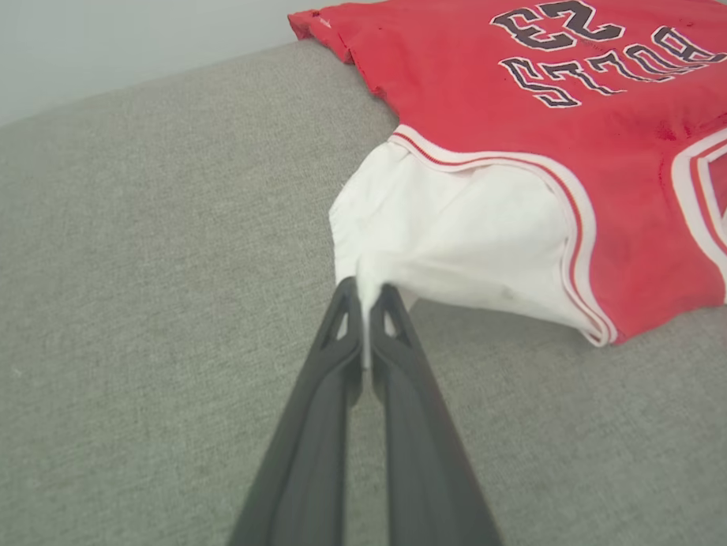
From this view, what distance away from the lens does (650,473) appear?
0.469 feet

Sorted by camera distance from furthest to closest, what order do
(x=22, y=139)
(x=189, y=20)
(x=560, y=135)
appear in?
1. (x=189, y=20)
2. (x=22, y=139)
3. (x=560, y=135)

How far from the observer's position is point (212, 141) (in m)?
0.263

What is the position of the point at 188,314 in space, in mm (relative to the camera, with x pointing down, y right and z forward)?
(20, -84, 191)

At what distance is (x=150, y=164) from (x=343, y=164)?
13.1cm

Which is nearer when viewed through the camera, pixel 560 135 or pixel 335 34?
pixel 560 135

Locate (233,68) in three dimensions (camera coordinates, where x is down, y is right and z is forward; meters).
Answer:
(-0.174, -0.110, 0.327)

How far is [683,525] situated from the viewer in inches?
5.34

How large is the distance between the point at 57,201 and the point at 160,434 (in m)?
0.180

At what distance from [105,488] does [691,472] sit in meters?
0.232

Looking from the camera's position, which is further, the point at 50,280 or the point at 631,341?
the point at 50,280

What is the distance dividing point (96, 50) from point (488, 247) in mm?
549

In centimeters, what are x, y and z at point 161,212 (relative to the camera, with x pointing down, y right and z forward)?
(-3.6, -11.7, 23.0)

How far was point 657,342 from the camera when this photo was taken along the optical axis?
0.163 metres

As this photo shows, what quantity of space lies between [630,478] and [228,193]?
240mm

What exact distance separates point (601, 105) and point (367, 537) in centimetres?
24.6

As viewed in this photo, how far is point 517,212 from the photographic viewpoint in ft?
0.472

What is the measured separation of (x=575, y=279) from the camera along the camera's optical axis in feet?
0.499

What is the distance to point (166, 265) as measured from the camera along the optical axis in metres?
0.209

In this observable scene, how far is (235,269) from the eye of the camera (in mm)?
202

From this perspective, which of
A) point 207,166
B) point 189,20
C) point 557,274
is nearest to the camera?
point 557,274

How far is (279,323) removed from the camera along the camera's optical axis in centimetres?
18.3

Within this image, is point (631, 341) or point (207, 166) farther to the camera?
point (207, 166)
